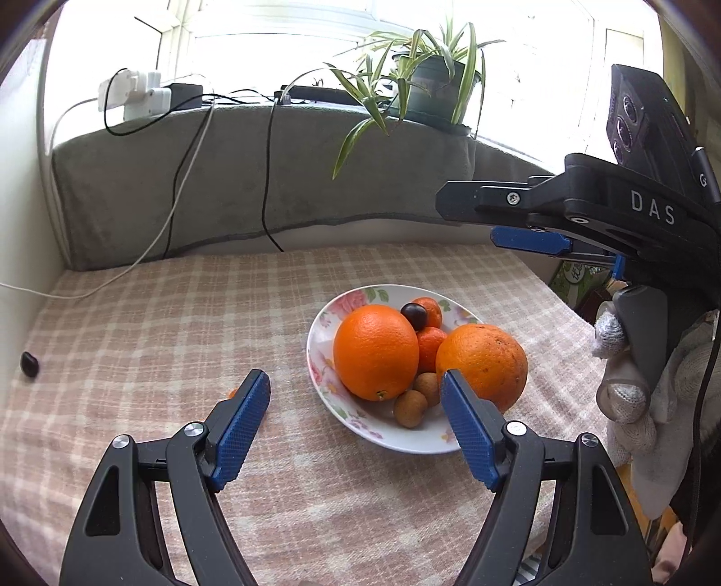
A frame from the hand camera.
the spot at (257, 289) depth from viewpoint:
301 mm
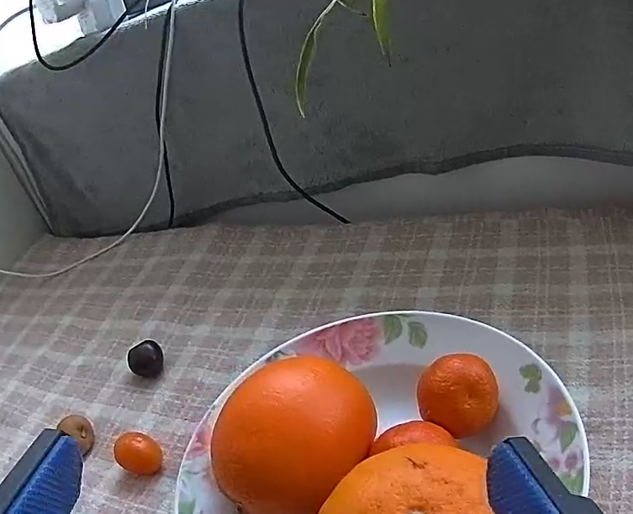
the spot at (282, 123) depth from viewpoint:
394 mm
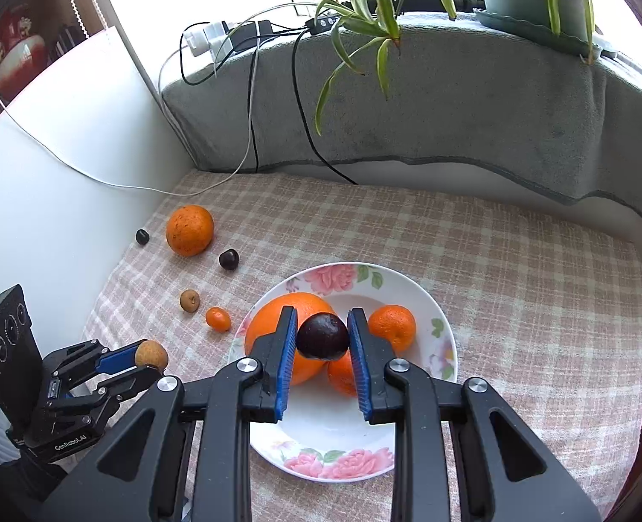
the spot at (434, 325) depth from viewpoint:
180 mm
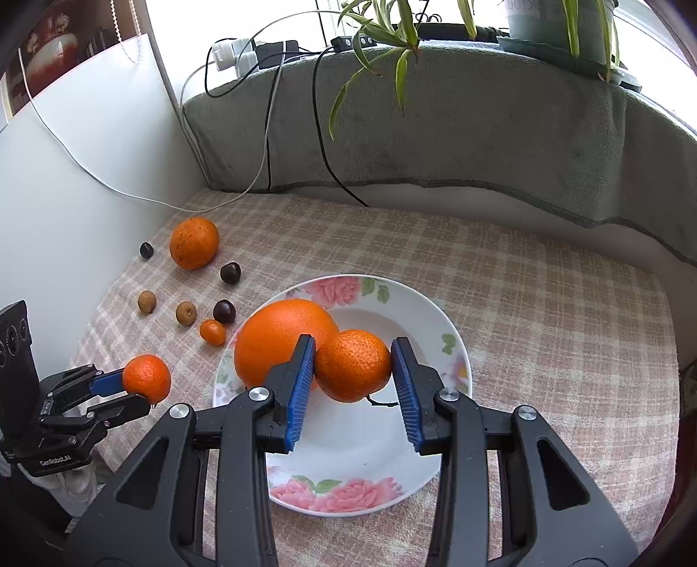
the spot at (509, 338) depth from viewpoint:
188 mm
